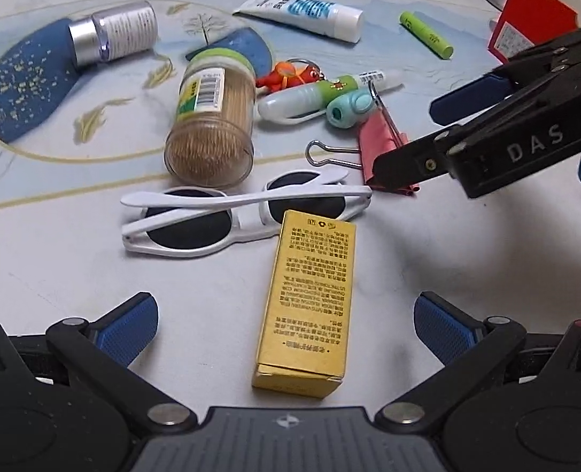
how far away is the surface at (334, 369) from the camera in this shot
Use a full sentence.
By my estimate, the surface at (334, 369) is 13.6 centimeters from the camera.
Which sits in front relative to the camera, the surface at (247, 115) or the surface at (227, 28)? Use a full sentence.
Looking at the surface at (247, 115) and the surface at (227, 28), what sits nearer the lens is the surface at (247, 115).
What's the depth of the surface at (196, 206) in this frame? Use a full sentence.
Seen from the camera, the surface at (196, 206) lies at a depth of 18.2 centimeters.
Guess how far the surface at (523, 278) is from the lens. Use a full sentence.
The range from the camera to the surface at (523, 278) is 21.3 centimeters.
